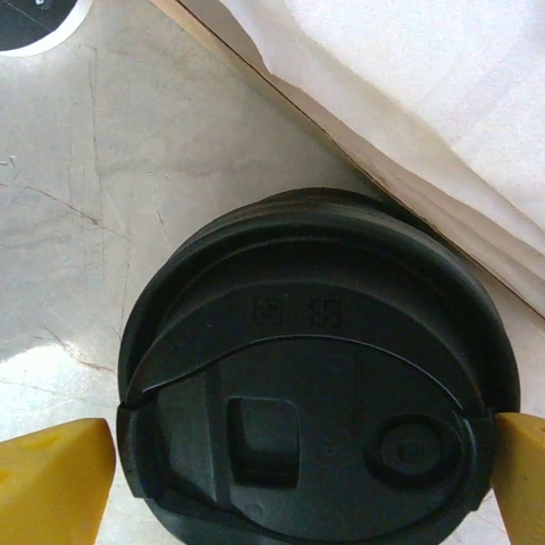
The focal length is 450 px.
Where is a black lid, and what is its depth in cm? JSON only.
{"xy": [316, 366], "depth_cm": 8.2}
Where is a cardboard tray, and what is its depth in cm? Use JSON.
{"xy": [309, 112], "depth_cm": 11.9}
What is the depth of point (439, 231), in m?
0.133
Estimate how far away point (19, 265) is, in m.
0.161
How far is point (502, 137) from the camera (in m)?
0.119
